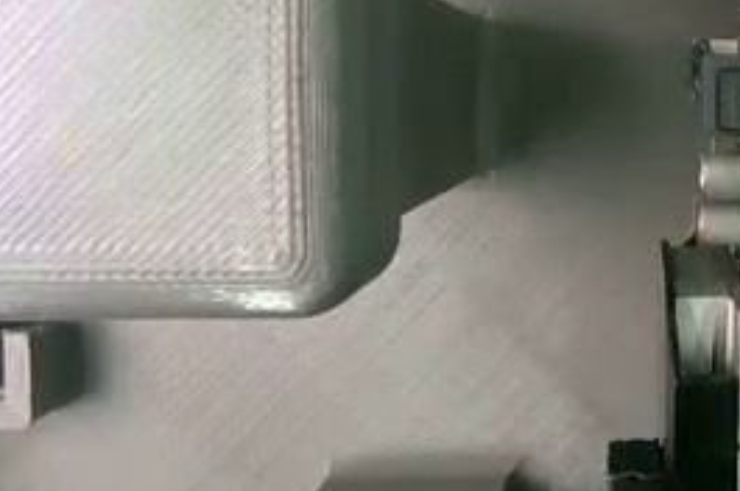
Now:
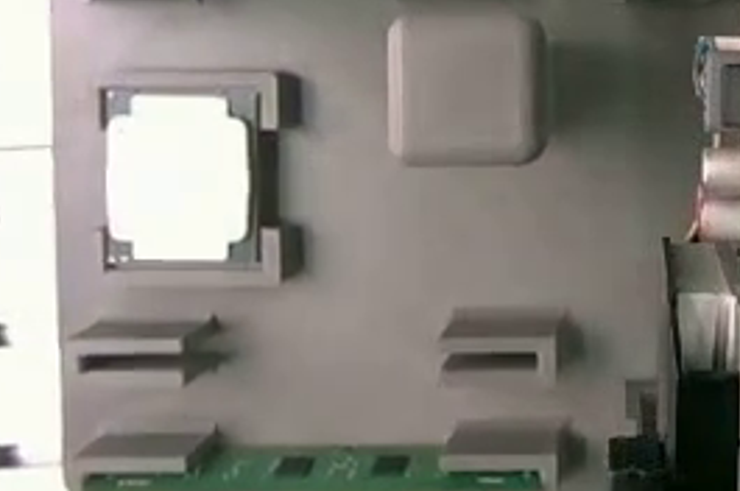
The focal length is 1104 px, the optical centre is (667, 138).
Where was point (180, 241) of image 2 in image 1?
out of view
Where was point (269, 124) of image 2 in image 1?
hidden
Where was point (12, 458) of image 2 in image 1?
out of view
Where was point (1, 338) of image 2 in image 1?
out of view
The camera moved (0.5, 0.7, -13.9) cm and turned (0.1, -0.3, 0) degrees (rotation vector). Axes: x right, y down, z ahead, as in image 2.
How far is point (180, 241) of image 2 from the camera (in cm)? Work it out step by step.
Match in image 1: out of view, so can't triangulate
Depth by eye ≈ 33.1 cm
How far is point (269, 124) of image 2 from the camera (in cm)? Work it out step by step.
Match in image 1: hidden, so can't triangulate
Depth by eye ≈ 33.6 cm
